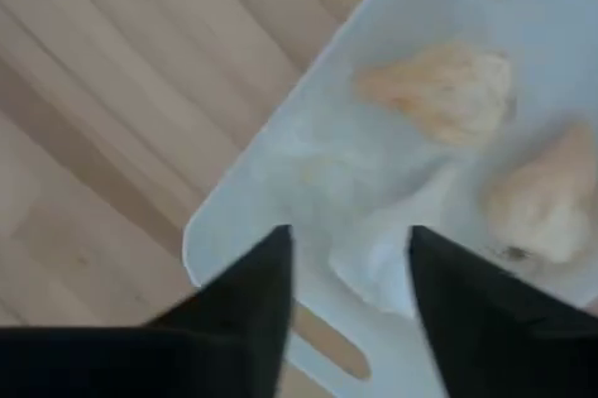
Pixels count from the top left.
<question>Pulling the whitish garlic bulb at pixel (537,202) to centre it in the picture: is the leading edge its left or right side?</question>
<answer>left</answer>
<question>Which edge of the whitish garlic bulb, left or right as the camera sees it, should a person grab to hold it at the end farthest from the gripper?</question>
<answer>right</answer>
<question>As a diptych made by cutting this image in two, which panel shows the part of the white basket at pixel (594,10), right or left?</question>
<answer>right</answer>
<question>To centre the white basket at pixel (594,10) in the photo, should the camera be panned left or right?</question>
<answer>right</answer>
